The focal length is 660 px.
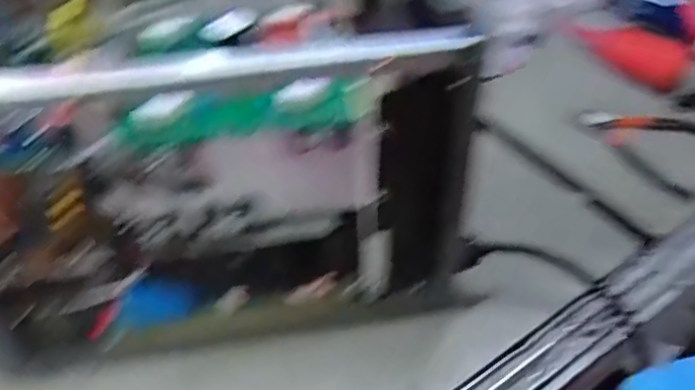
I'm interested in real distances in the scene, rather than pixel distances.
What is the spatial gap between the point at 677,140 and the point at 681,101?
0.053 metres

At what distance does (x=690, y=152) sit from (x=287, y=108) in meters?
0.467

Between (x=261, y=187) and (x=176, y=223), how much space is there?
0.061 m

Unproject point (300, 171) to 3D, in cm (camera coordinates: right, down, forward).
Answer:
(-2.9, -1.4, 40.6)

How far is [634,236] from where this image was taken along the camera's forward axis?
0.584 meters

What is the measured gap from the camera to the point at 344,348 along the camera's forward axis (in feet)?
1.609

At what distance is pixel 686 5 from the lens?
2.528ft

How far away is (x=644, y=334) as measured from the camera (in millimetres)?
513

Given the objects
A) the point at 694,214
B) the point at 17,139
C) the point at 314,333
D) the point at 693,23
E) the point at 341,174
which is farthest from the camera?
the point at 693,23

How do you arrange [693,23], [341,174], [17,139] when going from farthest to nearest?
[693,23] > [341,174] > [17,139]

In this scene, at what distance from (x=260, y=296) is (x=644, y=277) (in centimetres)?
31.2

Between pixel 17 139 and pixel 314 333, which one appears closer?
pixel 17 139

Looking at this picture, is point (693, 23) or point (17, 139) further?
point (693, 23)

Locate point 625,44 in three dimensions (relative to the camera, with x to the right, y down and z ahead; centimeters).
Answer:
(32.9, -17.8, 76.4)

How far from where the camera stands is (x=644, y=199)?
59.8 centimetres

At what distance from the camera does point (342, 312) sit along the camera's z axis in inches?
19.57

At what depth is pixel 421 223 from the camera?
47.8cm

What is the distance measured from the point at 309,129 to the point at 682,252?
365mm

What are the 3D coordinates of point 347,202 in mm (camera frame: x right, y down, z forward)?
(0, 5, 430)

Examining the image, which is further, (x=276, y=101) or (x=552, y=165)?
(x=552, y=165)

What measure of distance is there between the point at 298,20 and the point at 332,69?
81 mm

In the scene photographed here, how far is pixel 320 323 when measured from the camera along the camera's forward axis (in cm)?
49.5

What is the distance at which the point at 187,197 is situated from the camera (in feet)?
1.330
